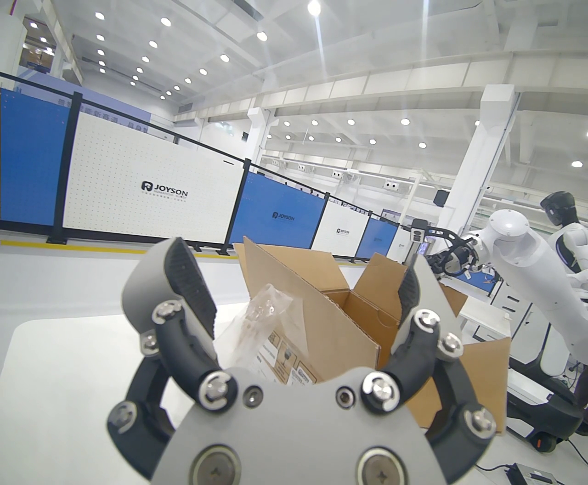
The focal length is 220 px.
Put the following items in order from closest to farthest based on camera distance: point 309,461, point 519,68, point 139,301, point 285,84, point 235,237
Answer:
point 309,461, point 139,301, point 235,237, point 519,68, point 285,84

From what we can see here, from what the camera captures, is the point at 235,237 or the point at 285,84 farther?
the point at 285,84

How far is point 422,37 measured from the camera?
6322 millimetres

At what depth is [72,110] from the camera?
58.52 inches

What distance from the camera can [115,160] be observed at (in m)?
1.767

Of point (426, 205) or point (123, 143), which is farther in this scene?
point (426, 205)

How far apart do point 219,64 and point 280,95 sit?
10.153 feet

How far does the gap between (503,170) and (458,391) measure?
1103.6 cm

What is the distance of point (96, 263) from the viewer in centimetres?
163.0

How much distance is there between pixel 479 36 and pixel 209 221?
9012 mm

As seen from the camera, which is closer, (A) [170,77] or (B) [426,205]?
(B) [426,205]

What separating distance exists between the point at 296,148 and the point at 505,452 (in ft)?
38.220

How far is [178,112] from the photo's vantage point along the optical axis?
1137.1 centimetres

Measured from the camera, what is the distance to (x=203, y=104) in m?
11.304

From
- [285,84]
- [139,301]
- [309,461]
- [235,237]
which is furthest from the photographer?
[285,84]

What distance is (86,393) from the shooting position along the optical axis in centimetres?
28.5

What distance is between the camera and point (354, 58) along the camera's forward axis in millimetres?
7892

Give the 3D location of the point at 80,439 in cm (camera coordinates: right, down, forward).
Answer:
(-26.8, 24.0, 23.3)

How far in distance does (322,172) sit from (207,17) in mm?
7300

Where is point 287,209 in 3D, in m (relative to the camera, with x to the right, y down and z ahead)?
(-0.179, -0.458, 3.072)

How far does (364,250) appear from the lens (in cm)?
468.5

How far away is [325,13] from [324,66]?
6.563ft

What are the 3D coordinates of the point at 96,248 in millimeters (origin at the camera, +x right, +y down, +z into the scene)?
(-1777, 51, 1825)
